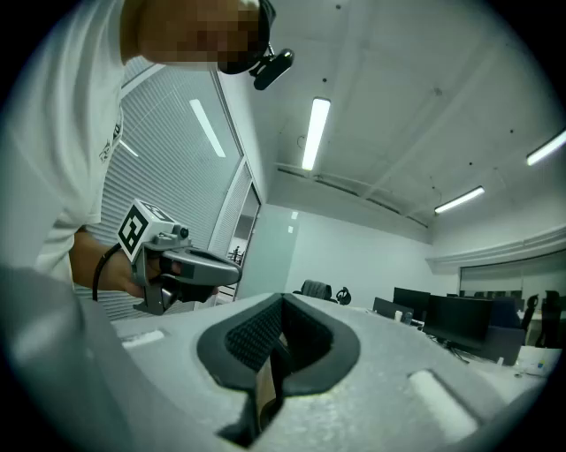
farther from camera (pixel (355, 123) vs pixel (351, 204)): pixel (351, 204)
depth order pixel (337, 198) vs pixel (259, 212) - farther: pixel (337, 198)
depth order pixel (318, 244) vs pixel (334, 129) - farther: pixel (318, 244)
